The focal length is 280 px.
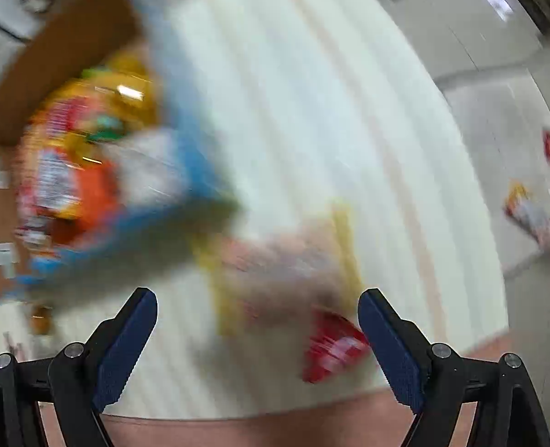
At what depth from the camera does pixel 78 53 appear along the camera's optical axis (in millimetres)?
222

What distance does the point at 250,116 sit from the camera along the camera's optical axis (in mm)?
233

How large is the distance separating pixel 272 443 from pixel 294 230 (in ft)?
0.735

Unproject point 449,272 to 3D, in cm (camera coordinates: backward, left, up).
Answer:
(-20.2, -14.6, -4.2)

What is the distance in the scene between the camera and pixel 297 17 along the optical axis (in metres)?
0.225

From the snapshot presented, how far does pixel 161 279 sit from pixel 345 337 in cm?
17.0

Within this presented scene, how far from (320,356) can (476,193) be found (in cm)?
18.6

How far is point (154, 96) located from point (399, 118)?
0.691 ft

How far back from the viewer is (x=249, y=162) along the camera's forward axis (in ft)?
0.763

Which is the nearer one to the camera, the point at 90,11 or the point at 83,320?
the point at 90,11

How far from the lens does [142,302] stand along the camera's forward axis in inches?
3.69

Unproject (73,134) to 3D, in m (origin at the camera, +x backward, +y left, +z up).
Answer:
(-0.236, 0.214, 0.094)

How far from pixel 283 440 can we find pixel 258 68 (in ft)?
1.197

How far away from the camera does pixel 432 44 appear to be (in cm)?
81.4

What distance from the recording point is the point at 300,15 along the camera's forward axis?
0.225 m

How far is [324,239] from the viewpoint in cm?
21.8

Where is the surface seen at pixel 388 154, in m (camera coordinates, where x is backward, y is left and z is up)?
(-0.212, -0.092, 0.055)

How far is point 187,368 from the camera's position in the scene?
0.246 metres

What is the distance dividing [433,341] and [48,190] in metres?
0.413

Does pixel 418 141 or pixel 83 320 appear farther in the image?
pixel 83 320
